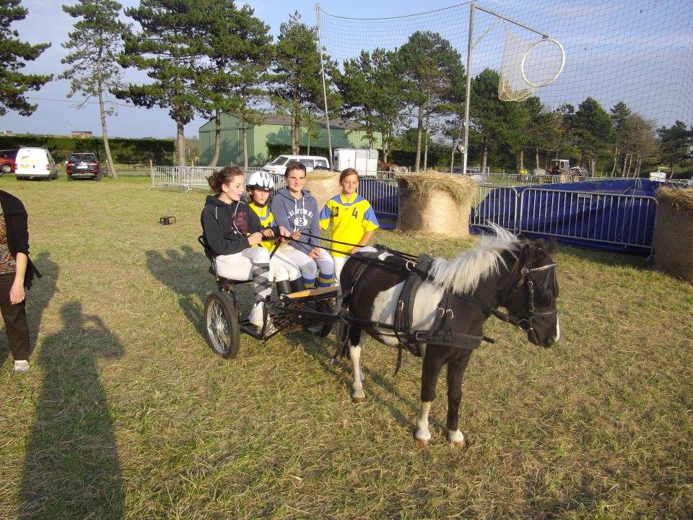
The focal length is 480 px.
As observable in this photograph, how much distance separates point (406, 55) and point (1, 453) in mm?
45110

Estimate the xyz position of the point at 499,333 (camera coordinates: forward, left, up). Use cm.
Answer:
(594, -188, -90)

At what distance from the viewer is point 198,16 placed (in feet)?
119

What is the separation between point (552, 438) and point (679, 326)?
139 inches

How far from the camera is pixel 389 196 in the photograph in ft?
48.5

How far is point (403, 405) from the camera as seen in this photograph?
4215 mm

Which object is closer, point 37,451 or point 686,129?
point 37,451

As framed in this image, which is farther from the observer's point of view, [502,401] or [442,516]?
[502,401]

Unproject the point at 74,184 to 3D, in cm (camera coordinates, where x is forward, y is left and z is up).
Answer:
(2681, 1503, 417)

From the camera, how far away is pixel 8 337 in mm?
4602

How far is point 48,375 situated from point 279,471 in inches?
110

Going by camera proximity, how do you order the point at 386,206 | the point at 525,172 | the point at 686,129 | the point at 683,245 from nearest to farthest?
the point at 683,245, the point at 686,129, the point at 386,206, the point at 525,172

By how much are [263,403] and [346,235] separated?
1985 millimetres

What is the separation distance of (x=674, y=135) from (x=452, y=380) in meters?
15.4

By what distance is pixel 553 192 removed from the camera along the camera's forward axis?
1122 centimetres

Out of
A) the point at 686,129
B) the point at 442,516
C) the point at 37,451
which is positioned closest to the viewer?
the point at 442,516

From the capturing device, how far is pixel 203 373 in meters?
4.80

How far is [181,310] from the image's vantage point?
6742 mm

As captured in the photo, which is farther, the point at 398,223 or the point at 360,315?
the point at 398,223

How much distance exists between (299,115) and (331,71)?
5.42 m

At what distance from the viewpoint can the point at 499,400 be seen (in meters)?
4.30

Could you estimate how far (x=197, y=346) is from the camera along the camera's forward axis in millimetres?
5477

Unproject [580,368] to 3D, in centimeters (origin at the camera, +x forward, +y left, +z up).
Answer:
(491, -237, -110)
